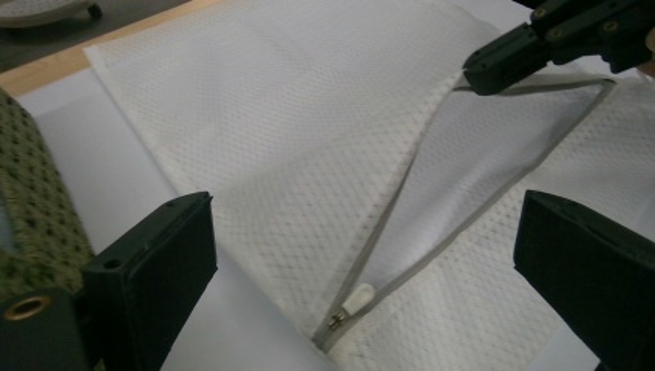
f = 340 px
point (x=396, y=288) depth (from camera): 22.6 centimetres
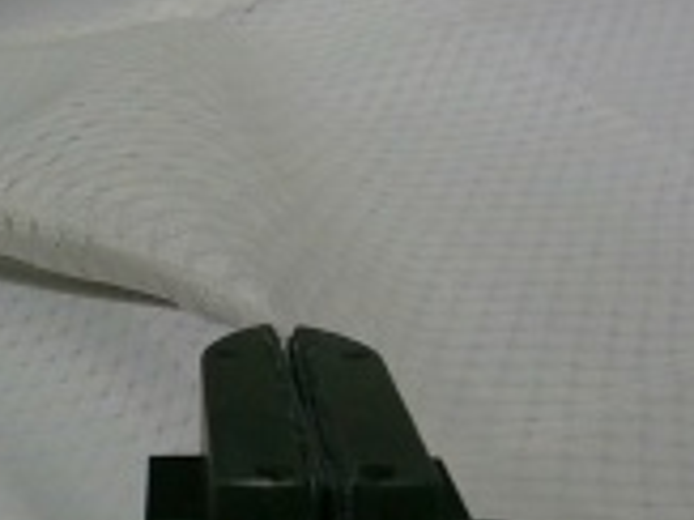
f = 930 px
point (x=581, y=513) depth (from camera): 20.2 centimetres
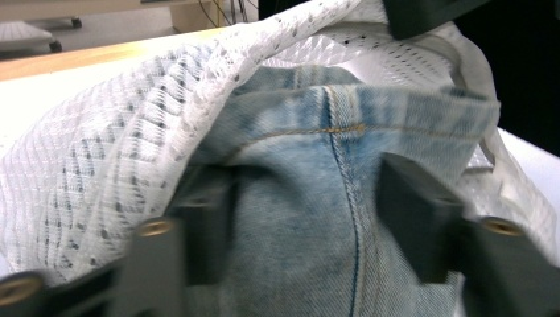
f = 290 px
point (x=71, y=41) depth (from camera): 150.5 centimetres
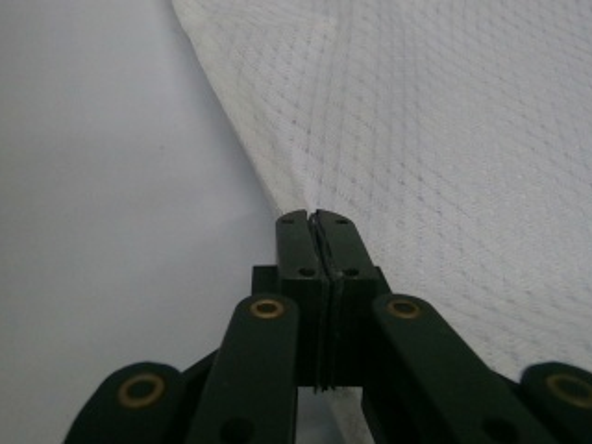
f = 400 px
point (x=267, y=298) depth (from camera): 7.2 centimetres
